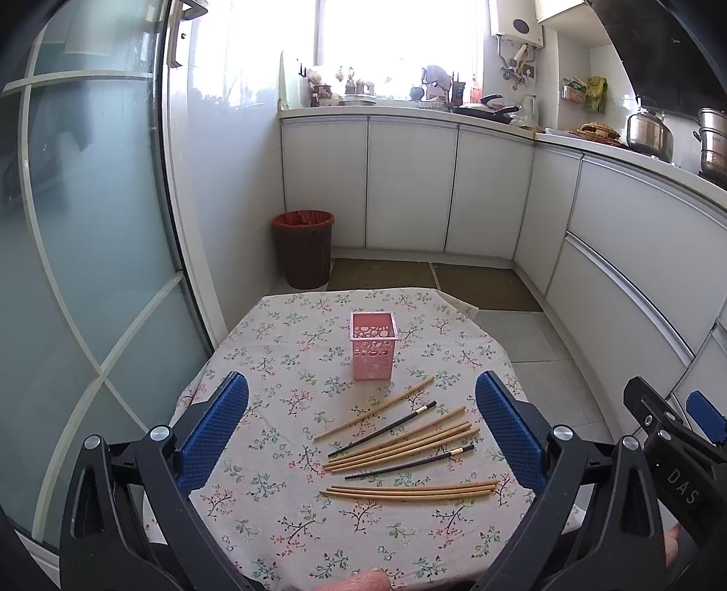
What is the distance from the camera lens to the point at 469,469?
33.8cm

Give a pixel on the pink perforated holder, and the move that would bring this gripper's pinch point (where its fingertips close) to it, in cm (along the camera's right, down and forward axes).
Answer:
[374, 347], offset (1.7, 4.5, 31.7)

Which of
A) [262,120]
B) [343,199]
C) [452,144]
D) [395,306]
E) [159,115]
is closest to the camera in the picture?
[159,115]

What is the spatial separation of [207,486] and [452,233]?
1.37 meters

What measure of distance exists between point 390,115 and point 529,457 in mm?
1283

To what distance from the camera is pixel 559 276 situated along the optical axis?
36.91 inches

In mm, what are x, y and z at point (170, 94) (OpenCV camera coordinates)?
(-320, -336, 284)

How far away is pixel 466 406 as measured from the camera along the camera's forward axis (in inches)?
17.25

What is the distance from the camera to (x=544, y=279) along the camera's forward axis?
1.05m

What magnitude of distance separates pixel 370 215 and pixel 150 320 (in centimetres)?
111.0

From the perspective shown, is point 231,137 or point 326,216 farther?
point 326,216

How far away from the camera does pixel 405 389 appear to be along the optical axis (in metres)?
0.47

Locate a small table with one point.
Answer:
(272, 536)

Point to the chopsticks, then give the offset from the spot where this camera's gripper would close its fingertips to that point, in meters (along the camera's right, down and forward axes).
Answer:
[404, 445], offset (0.061, 0.188, 0.246)

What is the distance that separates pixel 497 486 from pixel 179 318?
60.9 cm

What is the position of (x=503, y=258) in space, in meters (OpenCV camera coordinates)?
(0.756, -0.212, 1.381)

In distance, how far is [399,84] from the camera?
140.6 centimetres

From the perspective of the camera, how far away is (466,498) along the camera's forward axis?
29.9 centimetres

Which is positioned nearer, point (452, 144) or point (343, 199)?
point (452, 144)

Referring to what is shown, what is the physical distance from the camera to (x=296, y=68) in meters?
1.07
